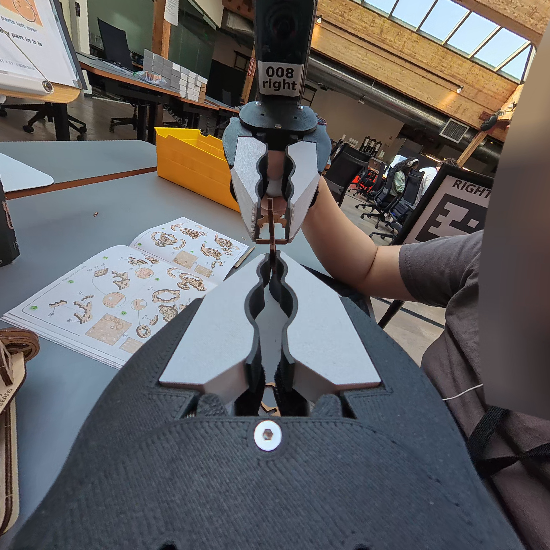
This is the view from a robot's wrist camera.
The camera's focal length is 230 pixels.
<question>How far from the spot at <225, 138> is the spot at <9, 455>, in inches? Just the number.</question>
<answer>10.0</answer>
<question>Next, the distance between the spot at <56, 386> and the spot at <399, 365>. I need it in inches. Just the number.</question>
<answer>9.4</answer>
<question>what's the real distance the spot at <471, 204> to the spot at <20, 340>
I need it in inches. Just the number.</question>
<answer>35.4</answer>
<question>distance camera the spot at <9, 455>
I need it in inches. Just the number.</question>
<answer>5.2</answer>
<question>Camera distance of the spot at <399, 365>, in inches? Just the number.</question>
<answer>2.7</answer>
